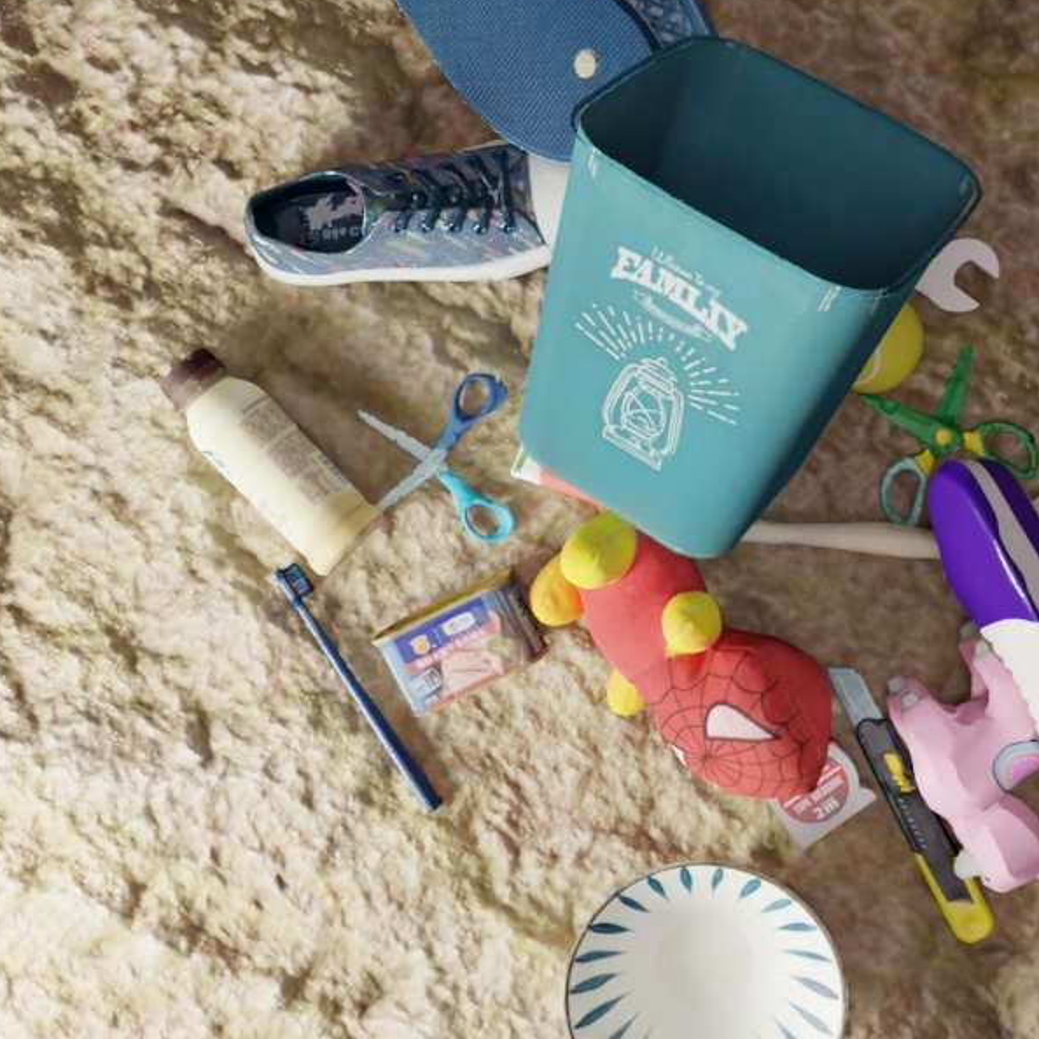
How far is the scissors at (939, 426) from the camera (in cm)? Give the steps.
Opposite edges: (879, 502), (1035, 437)
Actual size parallel to the image plane: about 10.8 cm
Size in pixels = sqrt((1035 - 879)^2 + (502 - 437)^2) = 169 px
Focal length: about 1610 px
Distance from the camera = focal length * actual size / size in pixels = 1610 * 10.8 / 169 = 102.9 cm
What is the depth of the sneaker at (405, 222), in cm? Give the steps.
Opposite edges: (244, 216), (561, 208)
Actual size parallel to the image plane: about 19.8 cm
Size in pixels = sqrt((561 - 244)^2 + (216 - 208)^2) = 317 px
Distance from the camera = focal length * actual size / size in pixels = 1610 * 19.8 / 317 = 100.6 cm
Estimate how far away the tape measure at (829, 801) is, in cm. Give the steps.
Opposite edges: (780, 822), (857, 768)
Actual size parallel to the image plane: about 6.1 cm
Size in pixels = sqrt((857 - 780)^2 + (822 - 768)^2) = 94 px
Distance from the camera = focal length * actual size / size in pixels = 1610 * 6.1 / 94 = 104.5 cm
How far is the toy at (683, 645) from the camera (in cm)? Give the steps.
Opposite edges: (554, 556), (822, 773)
Actual size parallel to the image plane: about 21.4 cm
Size in pixels = sqrt((822 - 554)^2 + (773 - 556)^2) = 345 px
Distance from the camera = focal length * actual size / size in pixels = 1610 * 21.4 / 345 = 99.9 cm
